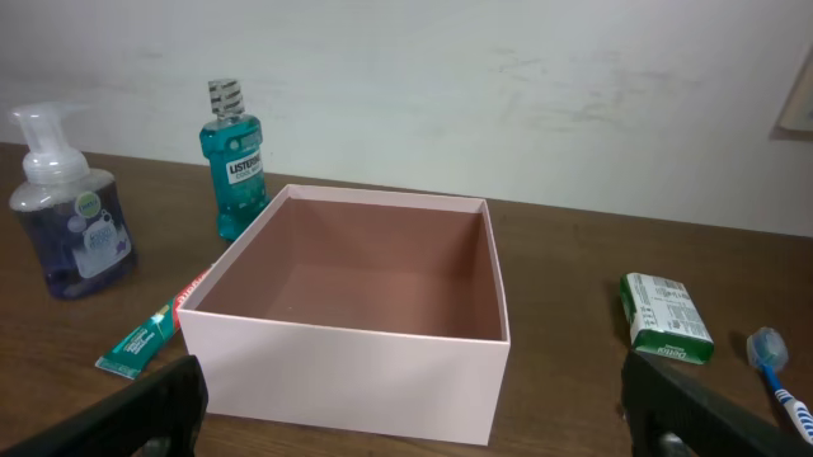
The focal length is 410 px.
**Question:** remaining end effector advance to the soap packet at 665,315? Roughly is fine.
**Answer:** 22 centimetres.

**Question:** If I wanted my jaws lined up with the soap packet at 665,315, how far would I slide sideways? Roughly is fine.
**Answer:** 22 centimetres right.

